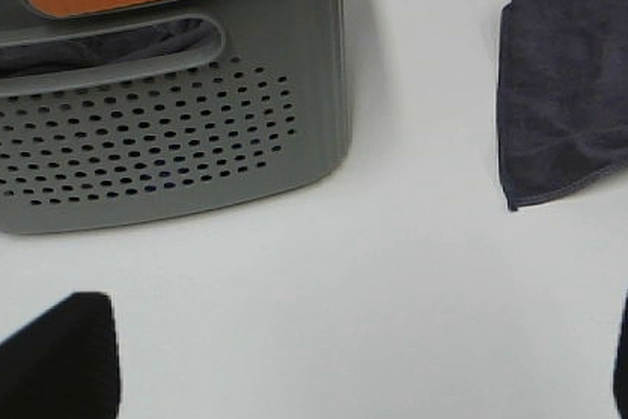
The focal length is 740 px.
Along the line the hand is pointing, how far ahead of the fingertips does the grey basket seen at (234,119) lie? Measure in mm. 267mm ahead.
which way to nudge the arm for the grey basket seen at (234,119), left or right I'm going with left.
